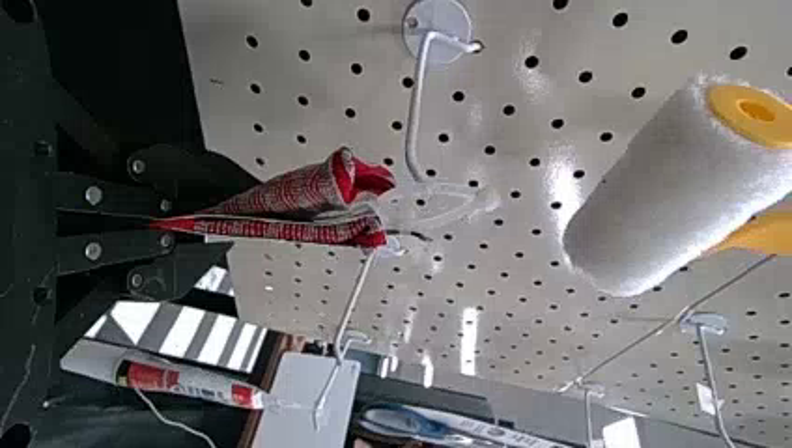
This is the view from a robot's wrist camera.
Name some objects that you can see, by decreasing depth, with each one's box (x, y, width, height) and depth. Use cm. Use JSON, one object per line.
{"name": "white metal hook", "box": [575, 383, 30, 65], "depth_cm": 48.0}
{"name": "red white tube", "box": [62, 340, 226, 69], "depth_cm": 38.6}
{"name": "white metal hook", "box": [680, 314, 56, 134], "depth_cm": 34.0}
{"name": "white metal hook", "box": [405, 30, 79, 153], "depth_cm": 15.2}
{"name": "white paint roller", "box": [564, 75, 228, 222], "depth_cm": 11.0}

